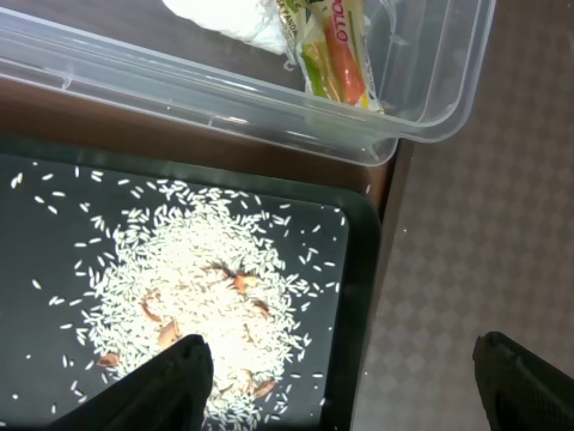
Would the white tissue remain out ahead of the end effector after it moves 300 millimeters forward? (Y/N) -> N.
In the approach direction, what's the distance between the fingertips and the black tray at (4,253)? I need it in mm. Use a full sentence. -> Measured along the approach axis, the fingertips are short of the black tray by 118 millimeters.
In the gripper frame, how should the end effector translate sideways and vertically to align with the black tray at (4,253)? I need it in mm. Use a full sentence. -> In gripper coordinates, pointing the fingers straight at the black tray at (4,253) calls for a shift of 193 millimeters left and 44 millimeters down.
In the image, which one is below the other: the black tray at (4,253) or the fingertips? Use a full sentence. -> In the image, the fingertips are below the black tray at (4,253).
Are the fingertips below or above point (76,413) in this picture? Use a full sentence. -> In the picture, the fingertips are above point (76,413).
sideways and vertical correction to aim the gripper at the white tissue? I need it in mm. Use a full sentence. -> The alignment correction needed for the white tissue in the gripper's frame is 53 millimeters left and 76 millimeters up.
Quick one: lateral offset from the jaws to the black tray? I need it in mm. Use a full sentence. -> Measured left/right from the fingertips, the black tray sits 193 millimeters left.
